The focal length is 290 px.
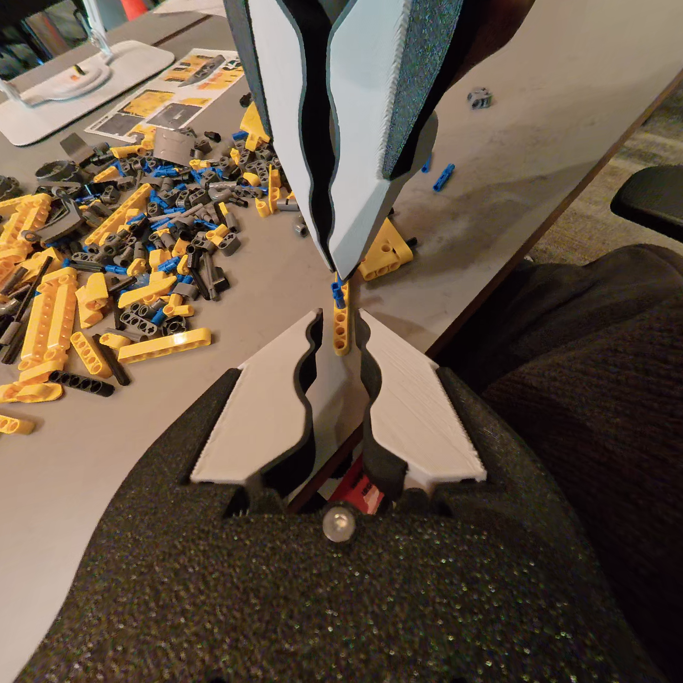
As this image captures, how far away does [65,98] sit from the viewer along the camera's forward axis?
0.360 metres

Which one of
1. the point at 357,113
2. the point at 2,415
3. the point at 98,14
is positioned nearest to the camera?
the point at 357,113

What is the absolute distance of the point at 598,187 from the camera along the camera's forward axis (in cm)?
109.9

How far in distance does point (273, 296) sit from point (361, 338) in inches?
3.07

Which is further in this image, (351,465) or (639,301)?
(639,301)

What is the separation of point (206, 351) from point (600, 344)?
7.81 inches

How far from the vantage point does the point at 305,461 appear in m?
0.073

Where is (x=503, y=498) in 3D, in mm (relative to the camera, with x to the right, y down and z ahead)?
(34, 33, 60)

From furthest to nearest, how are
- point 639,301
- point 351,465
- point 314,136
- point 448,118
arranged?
point 448,118
point 639,301
point 351,465
point 314,136

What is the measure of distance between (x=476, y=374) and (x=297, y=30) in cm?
17.6

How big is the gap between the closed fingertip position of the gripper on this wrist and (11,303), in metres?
0.234

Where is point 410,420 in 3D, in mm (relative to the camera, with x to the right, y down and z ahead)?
(19, 21, 77)

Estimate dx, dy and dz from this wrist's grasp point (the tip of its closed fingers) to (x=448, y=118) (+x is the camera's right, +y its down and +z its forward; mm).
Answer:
(88, -168, 82)

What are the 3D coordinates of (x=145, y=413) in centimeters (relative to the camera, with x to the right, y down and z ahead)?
(-10.6, 3.9, 15.5)

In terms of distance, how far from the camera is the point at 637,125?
204 mm

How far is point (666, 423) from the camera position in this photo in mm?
96

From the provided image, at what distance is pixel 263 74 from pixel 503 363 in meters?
0.189

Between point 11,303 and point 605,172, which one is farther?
point 605,172

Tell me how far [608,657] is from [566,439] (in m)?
0.085

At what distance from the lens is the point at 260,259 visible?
0.637 feet

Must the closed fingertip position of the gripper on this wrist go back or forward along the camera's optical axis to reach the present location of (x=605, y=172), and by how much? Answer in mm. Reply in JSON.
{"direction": "forward", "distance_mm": 973}

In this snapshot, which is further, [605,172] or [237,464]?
[605,172]

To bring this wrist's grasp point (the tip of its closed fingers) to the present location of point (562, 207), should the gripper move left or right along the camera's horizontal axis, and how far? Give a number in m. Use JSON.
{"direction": "right", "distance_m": 0.140}

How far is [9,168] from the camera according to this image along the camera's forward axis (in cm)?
30.9

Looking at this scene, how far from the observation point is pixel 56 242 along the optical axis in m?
0.226

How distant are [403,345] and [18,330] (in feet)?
0.833

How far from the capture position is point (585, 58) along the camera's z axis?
0.795 feet
